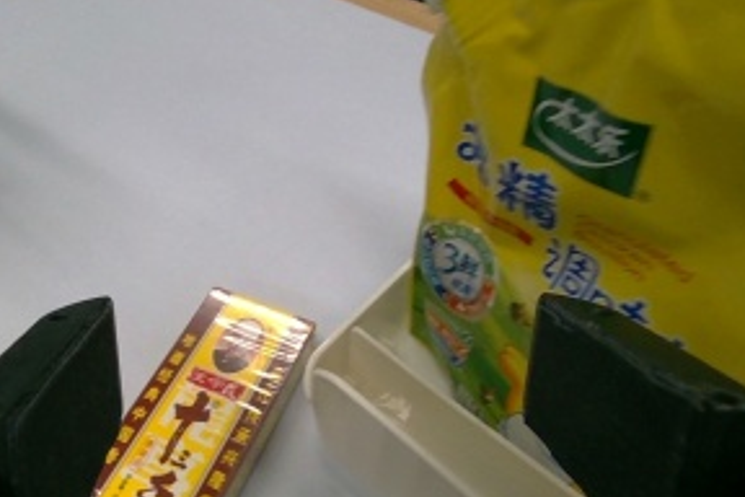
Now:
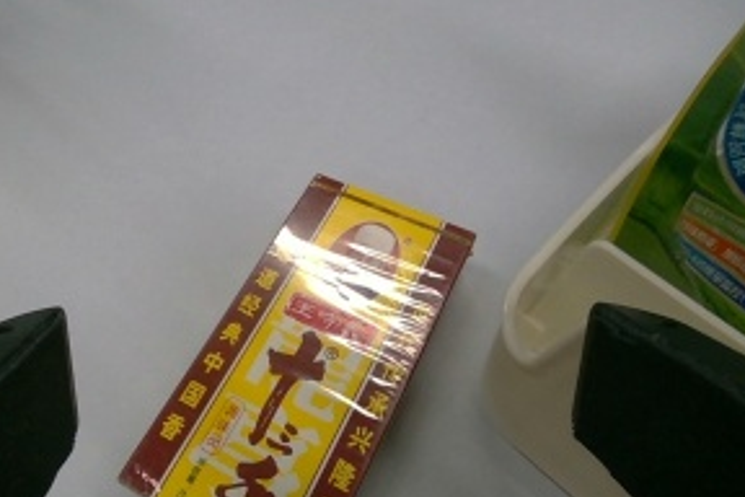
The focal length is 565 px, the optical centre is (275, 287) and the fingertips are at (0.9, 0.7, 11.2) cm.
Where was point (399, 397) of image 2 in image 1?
[258, 430]
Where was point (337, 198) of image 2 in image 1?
[226, 302]
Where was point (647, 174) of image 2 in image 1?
[412, 283]
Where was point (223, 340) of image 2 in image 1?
[146, 399]
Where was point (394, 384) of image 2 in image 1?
[254, 422]
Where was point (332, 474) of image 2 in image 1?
[210, 480]
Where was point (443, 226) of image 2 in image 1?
[295, 319]
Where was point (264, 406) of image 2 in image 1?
[170, 439]
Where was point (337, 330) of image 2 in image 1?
[220, 389]
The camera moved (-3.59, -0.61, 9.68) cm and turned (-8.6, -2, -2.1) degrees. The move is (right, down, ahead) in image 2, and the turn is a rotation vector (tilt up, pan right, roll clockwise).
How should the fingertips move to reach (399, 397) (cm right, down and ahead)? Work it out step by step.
Same point in image 1: (258, 430)
Lens distortion: small
Corrected for the turn = (258, 430) rotated by (8.6, 2, 2.1) degrees = (274, 342)
Disparity in x = 274 - 399 = -125 px
Pixels from centre = 274 - 275 = -1 px
Depth = (focal length * move right - pixels from centre * move ahead) / disparity = (565 * (-3.59) - (-1) * 9.68) / (-125) = (-2028.35 - (-9.68)) / (-125) = -2018.67 / (-125) = 16.1 cm
Right of the camera = (x - centre x) * depth / focal length = (399 - 275) * 16.1 / 565 = 3.5 cm
Down from the camera = (y - centre y) * depth / focal length = (397 - 287) * 16.1 / 565 = 3.1 cm
From the fingertips = (right, down, depth) - fingertips = (3.5, 3.1, 16.1) - (0.9, 0.7, 11.2) = (2.6, 2.4, 4.9) cm
Would the fingertips close on that exact spot? no
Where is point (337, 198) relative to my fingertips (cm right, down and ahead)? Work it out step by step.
Same point in image 1: (226, 302)
Lens distortion: small
Corrected for the turn = (226, 302) rotated by (8.6, 2, 2.1) degrees = (247, 215)
Disparity in x = 247 - 337 = -90 px
Pixels from centre = 247 - 275 = -28 px
Depth = (focal length * move right - pixels from centre * move ahead) / disparity = (565 * (-3.59) - (-28) * 9.68) / (-90) = (-2028.35 - (-271.04)) / (-90) = -1757.31 / (-90) = 19.5 cm
Right of the camera = (x - centre x) * depth / focal length = (337 - 275) * 19.5 / 565 = 2.1 cm
Down from the camera = (y - centre y) * depth / focal length = (198 - 287) * 19.5 / 565 = -3.1 cm
From the fingertips = (right, down, depth) - fingertips = (2.1, -3.1, 19.5) - (0.9, 0.7, 11.2) = (1.2, -3.8, 8.3) cm
Would the fingertips close on that exact spot? no
